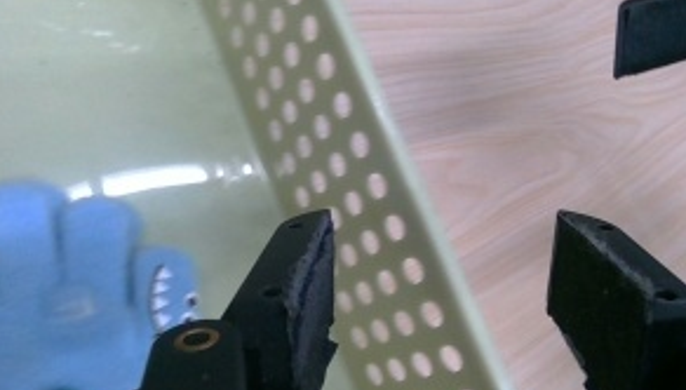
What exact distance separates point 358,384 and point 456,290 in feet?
0.25

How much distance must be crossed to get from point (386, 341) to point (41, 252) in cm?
11.5

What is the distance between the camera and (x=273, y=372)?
0.07 m

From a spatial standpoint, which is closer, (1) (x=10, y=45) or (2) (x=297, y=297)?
(2) (x=297, y=297)

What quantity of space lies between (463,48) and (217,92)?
168 millimetres

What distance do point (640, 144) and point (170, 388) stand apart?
0.41m

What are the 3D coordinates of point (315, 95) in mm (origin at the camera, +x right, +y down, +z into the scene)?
(-9, -35, 185)

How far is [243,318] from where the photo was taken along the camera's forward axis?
2.90 inches

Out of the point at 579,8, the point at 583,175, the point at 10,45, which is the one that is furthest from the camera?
the point at 579,8

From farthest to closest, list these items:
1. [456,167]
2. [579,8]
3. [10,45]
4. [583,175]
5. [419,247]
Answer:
[579,8], [583,175], [456,167], [10,45], [419,247]

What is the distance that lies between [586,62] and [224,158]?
0.30 m

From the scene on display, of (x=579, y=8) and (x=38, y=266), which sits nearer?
(x=38, y=266)

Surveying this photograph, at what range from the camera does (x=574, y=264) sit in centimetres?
8.7

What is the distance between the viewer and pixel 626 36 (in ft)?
0.52

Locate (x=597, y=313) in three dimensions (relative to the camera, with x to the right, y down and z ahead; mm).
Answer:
(41, 19, 78)

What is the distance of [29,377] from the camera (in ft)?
0.49

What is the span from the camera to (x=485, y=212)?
0.28 meters

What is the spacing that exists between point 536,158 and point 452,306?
0.20 meters

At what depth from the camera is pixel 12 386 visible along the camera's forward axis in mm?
145

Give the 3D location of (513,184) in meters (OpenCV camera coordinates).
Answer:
(0.103, -0.006, 0.299)

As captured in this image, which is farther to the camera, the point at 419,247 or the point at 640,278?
the point at 419,247

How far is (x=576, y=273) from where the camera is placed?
86 millimetres

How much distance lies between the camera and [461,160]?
288mm
